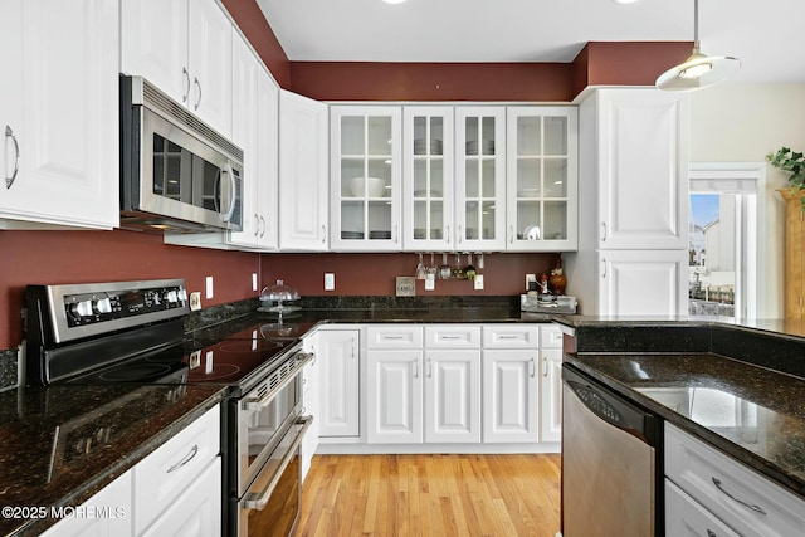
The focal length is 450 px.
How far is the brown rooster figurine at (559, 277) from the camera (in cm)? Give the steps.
Endpoints: (557, 258), (557, 295)
Actual span ≈ 27.2 cm
Apparent span = 295 - 258 = 37 px
Distance = focal length * actual span / apparent span = 450 * 27.2 / 37 = 330.8 cm
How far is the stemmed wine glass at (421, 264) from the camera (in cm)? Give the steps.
Endpoints: (421, 253), (420, 279)
Actual span ≈ 20.4 cm
Apparent span = sqrt((421 - 420)^2 + (279 - 253)^2) = 26 px
Distance = focal length * actual span / apparent span = 450 * 20.4 / 26 = 353.1 cm
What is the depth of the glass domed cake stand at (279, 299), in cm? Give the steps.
Endpoints: (259, 297), (300, 297)
Actual span ≈ 28.4 cm
Apparent span = 300 - 259 = 41 px
Distance = focal length * actual span / apparent span = 450 * 28.4 / 41 = 311.7 cm
